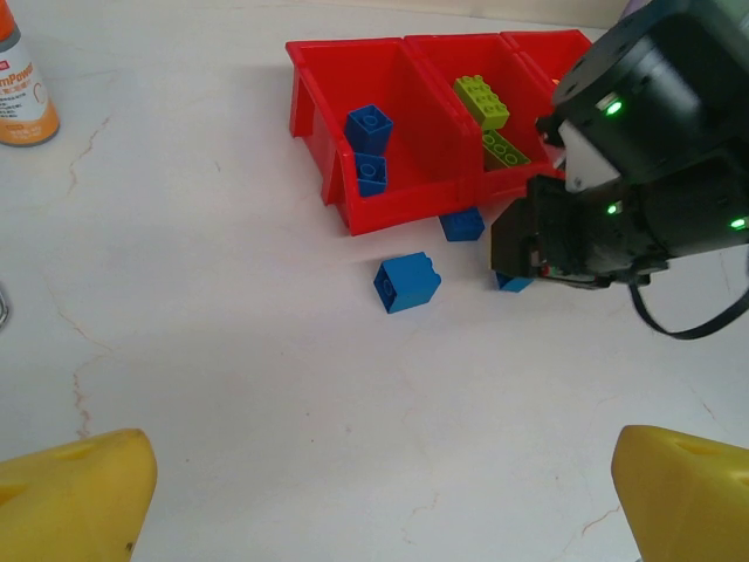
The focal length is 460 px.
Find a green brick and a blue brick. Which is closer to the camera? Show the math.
Green brick: pixel (474, 93), depth ≈ 48.1 cm
Blue brick: pixel (406, 281), depth ≈ 35.2 cm
Depths: 35.2 < 48.1
Closer to the camera: blue brick
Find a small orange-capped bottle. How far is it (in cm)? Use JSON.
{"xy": [29, 122], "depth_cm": 36.3}
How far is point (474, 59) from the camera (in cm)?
49.9
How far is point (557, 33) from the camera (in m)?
0.52
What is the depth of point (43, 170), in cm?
37.2
